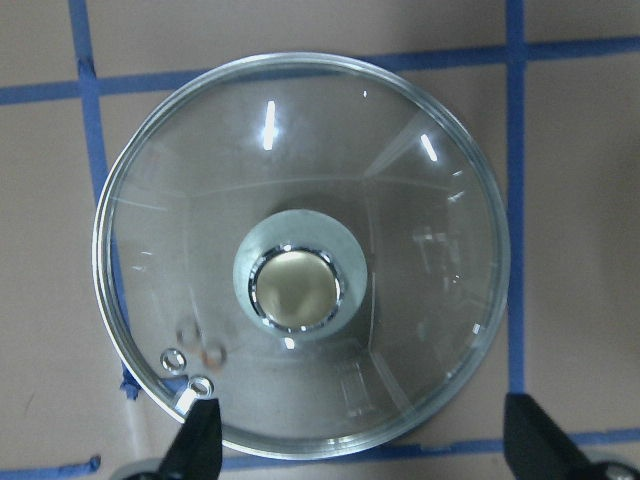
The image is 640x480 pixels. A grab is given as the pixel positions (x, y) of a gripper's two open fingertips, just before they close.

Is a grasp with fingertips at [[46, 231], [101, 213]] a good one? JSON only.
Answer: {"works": false, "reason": "slips"}

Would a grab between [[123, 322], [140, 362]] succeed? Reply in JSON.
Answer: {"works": false, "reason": "too_narrow"}

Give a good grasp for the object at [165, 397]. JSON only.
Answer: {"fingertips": [[102, 334], [146, 313]]}

